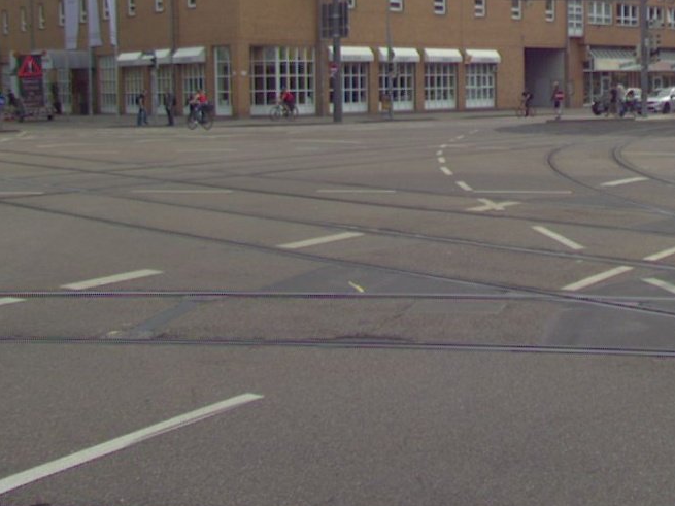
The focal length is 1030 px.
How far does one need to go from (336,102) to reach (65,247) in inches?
1867

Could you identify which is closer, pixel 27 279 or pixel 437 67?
pixel 27 279

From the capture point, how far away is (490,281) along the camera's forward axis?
8.70 meters

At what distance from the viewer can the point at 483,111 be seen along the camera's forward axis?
220 ft

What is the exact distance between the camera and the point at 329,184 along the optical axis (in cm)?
1882

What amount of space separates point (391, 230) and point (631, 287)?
440 cm

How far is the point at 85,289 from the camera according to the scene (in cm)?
933

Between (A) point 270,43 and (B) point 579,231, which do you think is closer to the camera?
(B) point 579,231

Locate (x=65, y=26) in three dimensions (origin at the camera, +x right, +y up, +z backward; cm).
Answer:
(-1837, 1517, -7244)

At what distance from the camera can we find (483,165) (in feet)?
75.2

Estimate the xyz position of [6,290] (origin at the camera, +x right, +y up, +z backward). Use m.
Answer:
(-2.74, -0.27, -9.32)

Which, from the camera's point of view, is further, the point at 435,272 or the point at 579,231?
the point at 579,231

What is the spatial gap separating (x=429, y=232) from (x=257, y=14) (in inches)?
1748

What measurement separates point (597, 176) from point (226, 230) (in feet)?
29.3

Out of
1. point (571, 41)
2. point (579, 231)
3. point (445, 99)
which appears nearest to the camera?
point (579, 231)

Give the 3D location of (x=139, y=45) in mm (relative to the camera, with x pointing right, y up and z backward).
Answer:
(-11689, 12129, -63052)

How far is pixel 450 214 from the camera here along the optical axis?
13830 mm

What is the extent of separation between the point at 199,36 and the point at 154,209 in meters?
42.7

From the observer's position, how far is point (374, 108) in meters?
60.3

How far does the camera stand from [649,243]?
34.3 feet

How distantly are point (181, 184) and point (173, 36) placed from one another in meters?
41.4

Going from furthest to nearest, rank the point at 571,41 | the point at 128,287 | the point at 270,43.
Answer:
1. the point at 571,41
2. the point at 270,43
3. the point at 128,287

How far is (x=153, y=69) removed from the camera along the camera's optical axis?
61.0 meters
